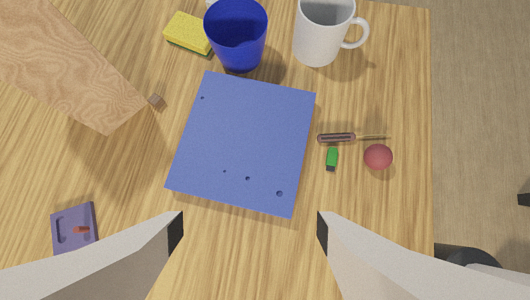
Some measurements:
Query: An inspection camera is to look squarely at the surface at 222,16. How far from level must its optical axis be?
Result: 8 deg.
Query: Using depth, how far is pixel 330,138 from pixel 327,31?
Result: 165 mm.
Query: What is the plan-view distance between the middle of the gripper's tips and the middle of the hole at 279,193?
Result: 49 mm.
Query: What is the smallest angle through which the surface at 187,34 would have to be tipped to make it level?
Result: 0 deg.
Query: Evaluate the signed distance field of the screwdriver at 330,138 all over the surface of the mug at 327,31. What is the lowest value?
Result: 136 mm.
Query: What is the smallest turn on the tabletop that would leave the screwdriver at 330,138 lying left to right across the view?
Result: 3 deg.
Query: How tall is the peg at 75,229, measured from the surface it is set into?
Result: 22 mm.
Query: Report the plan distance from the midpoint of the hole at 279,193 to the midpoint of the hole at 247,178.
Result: 53 mm.
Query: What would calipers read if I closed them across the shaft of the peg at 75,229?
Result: 10 mm.
